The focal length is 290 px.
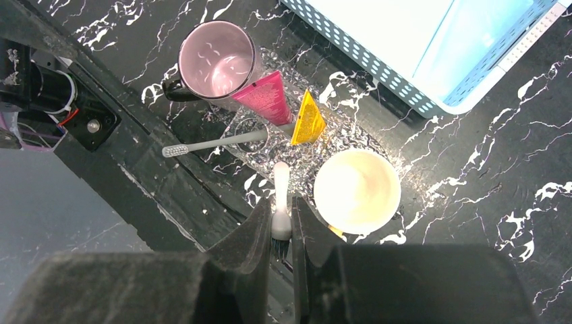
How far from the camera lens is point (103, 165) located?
435 mm

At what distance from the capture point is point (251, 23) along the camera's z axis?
40.7cm

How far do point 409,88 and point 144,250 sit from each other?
412 millimetres

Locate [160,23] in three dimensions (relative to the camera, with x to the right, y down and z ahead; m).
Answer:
(-0.186, -0.208, 0.428)

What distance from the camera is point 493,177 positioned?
1.167 feet

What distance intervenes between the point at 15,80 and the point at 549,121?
630mm

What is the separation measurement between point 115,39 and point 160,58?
0.082m

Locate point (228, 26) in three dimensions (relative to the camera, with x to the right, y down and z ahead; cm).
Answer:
(-6.4, -15.2, 32.1)

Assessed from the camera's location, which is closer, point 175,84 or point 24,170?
point 175,84

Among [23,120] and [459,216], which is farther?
[23,120]

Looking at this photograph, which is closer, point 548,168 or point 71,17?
point 548,168

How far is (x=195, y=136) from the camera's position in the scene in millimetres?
414

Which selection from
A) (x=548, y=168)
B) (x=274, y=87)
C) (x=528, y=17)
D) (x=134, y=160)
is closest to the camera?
(x=274, y=87)

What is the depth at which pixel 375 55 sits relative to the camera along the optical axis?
300mm

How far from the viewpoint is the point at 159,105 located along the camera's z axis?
424mm

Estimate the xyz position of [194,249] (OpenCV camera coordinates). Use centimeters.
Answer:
(-12.9, 11.8, 40.9)

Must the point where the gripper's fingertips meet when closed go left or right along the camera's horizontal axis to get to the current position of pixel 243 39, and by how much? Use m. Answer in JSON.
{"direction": "left", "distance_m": 0.041}

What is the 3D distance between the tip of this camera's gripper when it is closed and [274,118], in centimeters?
18.1

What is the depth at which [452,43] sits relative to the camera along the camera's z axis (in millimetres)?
364

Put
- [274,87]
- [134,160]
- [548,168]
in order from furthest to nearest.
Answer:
[134,160], [548,168], [274,87]

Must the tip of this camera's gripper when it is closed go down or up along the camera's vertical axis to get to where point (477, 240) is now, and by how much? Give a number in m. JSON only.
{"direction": "down", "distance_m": 0.075}

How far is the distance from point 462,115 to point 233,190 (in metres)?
0.315

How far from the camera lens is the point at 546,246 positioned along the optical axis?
345mm

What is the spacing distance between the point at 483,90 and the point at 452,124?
8.6 centimetres

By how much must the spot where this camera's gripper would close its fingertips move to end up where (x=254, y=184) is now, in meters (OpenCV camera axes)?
(-0.036, 0.009, 0.250)

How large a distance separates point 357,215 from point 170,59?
0.343 metres

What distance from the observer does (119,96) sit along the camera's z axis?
17.23 inches
